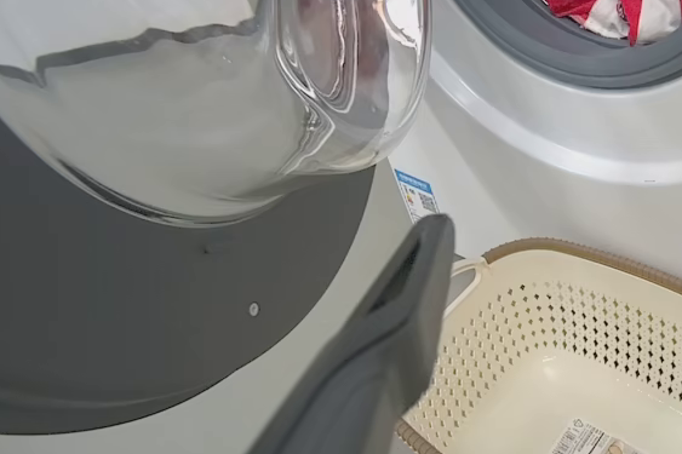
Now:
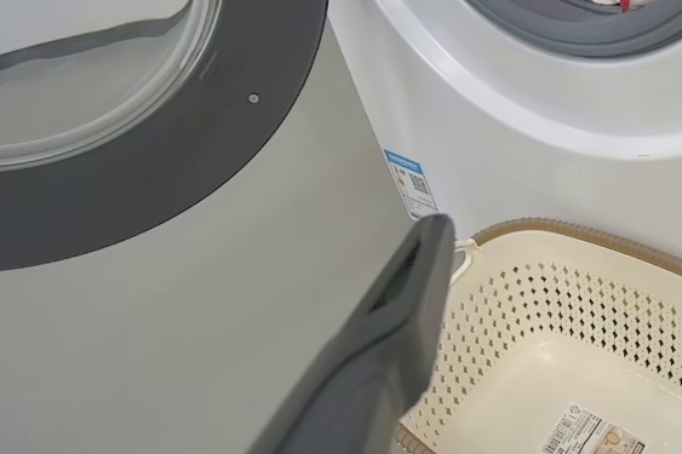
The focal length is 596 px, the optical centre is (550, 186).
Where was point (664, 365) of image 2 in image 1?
[664, 380]
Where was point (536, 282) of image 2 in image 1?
[541, 300]
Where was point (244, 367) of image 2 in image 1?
[254, 379]
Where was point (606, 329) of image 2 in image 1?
[608, 346]
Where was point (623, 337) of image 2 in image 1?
[624, 353]
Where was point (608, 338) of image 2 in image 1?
[610, 354]
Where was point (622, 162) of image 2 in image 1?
[628, 187]
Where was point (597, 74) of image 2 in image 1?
[606, 104]
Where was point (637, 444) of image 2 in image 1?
out of view
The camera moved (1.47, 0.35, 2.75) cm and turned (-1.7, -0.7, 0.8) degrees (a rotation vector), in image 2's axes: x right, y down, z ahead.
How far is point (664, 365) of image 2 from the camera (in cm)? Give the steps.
Match in image 1: (664, 380)
Lens distortion: small
Without the rotation = (664, 380) rotated by (1.7, 0.7, -0.8) degrees = (673, 359)
Parallax in x = 673 - 664 = 9 px, too small to triangulate
Estimated depth ≈ 54.9 cm
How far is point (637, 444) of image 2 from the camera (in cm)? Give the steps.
Match in image 1: out of view, so can't triangulate
Estimated depth ≈ 51.6 cm
